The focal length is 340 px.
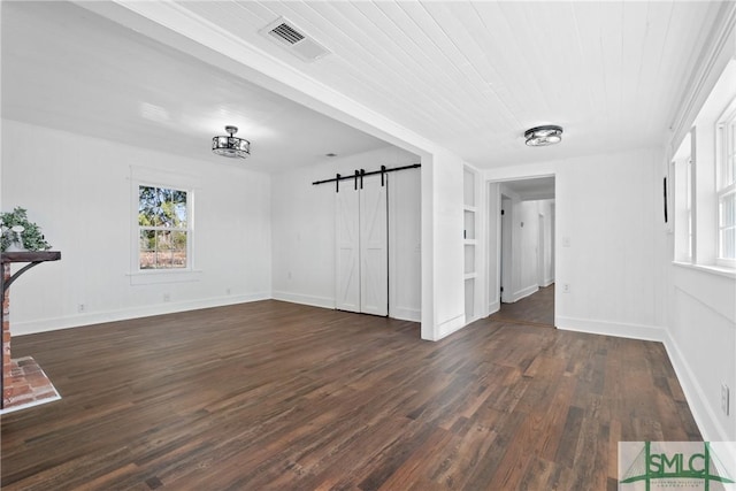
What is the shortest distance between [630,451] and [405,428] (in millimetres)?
1305

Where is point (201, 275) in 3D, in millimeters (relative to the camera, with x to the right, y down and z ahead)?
(-3166, 570, 6539)

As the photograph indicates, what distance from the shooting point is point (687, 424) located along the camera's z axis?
226 centimetres

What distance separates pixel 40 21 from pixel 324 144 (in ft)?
11.0

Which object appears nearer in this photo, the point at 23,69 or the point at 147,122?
the point at 23,69

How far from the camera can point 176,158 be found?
20.1ft

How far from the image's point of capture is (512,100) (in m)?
3.04

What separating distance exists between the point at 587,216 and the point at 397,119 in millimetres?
3201

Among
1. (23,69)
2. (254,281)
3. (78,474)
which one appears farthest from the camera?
(254,281)

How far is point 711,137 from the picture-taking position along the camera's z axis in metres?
2.44

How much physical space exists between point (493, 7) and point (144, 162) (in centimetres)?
589

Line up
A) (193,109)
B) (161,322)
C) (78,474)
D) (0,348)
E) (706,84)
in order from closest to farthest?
(78,474)
(706,84)
(0,348)
(193,109)
(161,322)

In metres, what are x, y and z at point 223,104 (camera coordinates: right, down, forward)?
(-1.58, -1.54, 3.75)

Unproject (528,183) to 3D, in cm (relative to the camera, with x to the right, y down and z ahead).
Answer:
(324, -125, 693)

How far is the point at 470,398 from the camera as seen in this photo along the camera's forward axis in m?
2.68

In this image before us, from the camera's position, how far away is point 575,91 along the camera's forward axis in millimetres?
2840

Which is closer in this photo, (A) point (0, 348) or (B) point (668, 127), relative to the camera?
(A) point (0, 348)

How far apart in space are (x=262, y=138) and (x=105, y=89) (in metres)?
1.92

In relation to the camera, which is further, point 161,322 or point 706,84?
point 161,322

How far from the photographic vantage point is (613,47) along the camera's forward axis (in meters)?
2.19

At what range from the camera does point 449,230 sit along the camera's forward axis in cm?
472

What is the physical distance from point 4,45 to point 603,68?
4.51 meters

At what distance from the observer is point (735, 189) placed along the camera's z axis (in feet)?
7.00
